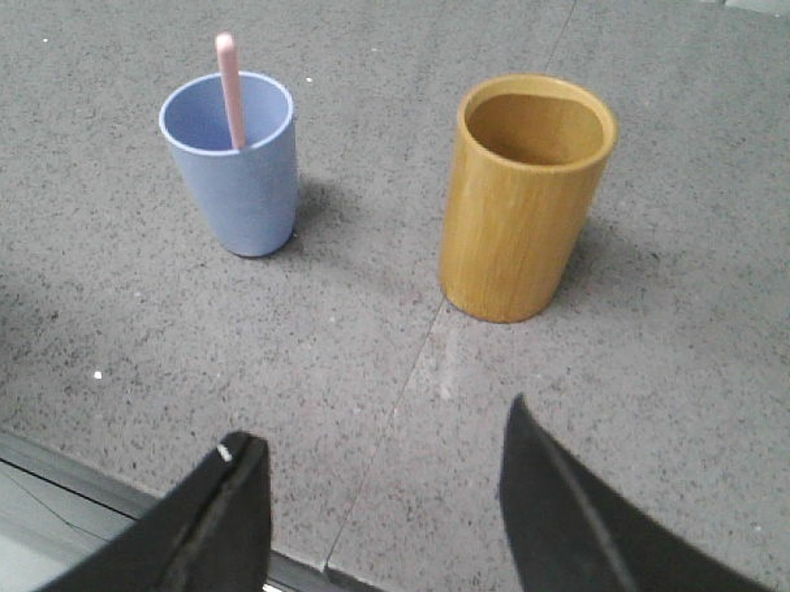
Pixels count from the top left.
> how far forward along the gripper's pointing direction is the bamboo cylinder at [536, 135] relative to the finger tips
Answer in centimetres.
about 29.0cm
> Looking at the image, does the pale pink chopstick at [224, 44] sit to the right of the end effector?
no
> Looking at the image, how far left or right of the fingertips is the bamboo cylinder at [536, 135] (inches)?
right by 3.7in
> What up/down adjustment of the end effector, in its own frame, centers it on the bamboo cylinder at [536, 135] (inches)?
up by 1.1in
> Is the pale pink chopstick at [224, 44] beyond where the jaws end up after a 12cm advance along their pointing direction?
yes
